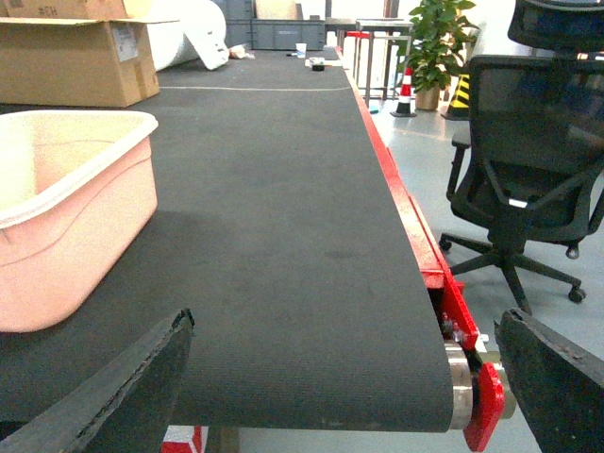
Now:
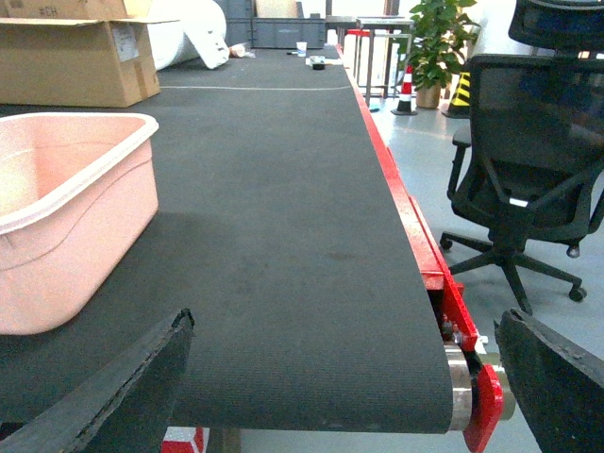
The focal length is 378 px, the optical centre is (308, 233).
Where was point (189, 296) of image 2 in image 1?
[188, 294]
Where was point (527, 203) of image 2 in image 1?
[526, 204]
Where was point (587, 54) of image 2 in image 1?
[586, 55]
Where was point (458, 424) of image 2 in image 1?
[458, 422]
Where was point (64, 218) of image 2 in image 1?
[62, 214]
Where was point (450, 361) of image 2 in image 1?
[451, 360]
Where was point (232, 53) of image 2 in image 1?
[232, 54]
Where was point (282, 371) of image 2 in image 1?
[281, 369]
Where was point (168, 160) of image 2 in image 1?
[167, 160]
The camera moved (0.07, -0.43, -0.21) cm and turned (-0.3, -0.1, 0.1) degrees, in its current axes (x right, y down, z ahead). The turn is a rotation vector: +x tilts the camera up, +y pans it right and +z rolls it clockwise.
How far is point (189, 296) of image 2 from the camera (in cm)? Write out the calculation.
In image 1: (188, 294)
Lens distortion: small
With the camera's turn undone = (188, 294) rotated by (0.3, 0.1, -0.1) degrees = (189, 292)
Parallax in y = 292 - 296 = -4 px, too small to triangulate
Depth by eye ≈ 43.2 cm
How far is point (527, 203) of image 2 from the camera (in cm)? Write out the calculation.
In image 1: (526, 204)
Lens distortion: small
With the camera's turn undone = (526, 204) rotated by (0.3, 0.1, -0.1) degrees = (527, 202)
Parallax in y = 202 - 203 = -1 px, too small to triangulate
Depth by eye ≈ 129.6 cm
